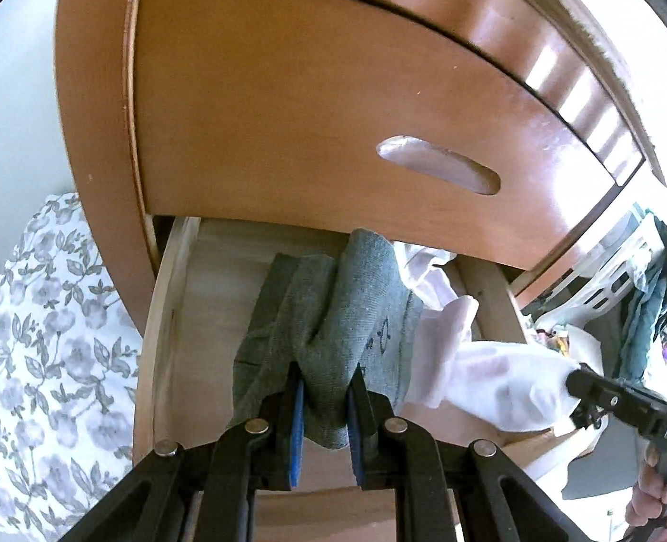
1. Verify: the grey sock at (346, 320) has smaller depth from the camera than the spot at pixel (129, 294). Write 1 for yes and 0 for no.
1
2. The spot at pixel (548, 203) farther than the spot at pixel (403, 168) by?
Close to 3 cm.
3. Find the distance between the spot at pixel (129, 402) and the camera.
Estimated at 29 cm.
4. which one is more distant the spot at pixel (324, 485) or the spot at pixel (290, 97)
The spot at pixel (324, 485) is the farther one.
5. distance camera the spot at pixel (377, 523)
The depth is 10 cm.
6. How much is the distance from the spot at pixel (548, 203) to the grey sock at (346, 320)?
roughly 21 cm
